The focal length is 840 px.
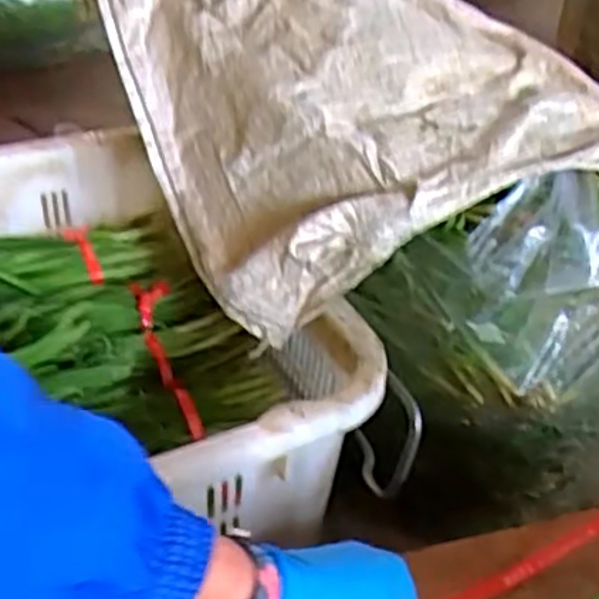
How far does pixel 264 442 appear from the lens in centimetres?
57.4

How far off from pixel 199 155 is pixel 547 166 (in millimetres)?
313

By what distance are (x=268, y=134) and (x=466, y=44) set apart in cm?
18.5

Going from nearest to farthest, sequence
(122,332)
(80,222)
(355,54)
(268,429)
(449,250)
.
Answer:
1. (268,429)
2. (449,250)
3. (355,54)
4. (122,332)
5. (80,222)

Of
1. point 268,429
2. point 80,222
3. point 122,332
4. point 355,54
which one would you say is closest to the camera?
point 268,429

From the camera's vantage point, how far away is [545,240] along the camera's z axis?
0.62 metres

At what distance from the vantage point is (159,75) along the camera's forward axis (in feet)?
2.68

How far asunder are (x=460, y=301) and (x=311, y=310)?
0.12 metres

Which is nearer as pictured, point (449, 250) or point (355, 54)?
point (449, 250)

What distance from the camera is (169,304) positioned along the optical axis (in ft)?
2.85

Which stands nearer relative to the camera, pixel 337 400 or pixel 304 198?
pixel 337 400

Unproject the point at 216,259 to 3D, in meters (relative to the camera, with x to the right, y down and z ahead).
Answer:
(-0.071, -0.034, 0.717)

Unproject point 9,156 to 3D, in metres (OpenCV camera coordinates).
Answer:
(-0.294, -0.144, 0.853)

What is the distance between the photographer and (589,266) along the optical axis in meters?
0.61

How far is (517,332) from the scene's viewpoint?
2.116 feet

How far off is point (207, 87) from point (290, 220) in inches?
7.27

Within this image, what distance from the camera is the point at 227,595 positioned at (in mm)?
321

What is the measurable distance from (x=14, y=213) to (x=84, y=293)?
0.418 ft

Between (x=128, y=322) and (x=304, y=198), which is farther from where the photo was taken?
(x=128, y=322)

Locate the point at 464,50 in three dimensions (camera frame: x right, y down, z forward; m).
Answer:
(0.140, -0.210, 0.724)

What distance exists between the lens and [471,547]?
0.58m

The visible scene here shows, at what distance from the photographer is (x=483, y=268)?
0.64 meters

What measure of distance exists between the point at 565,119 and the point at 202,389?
38.8 cm
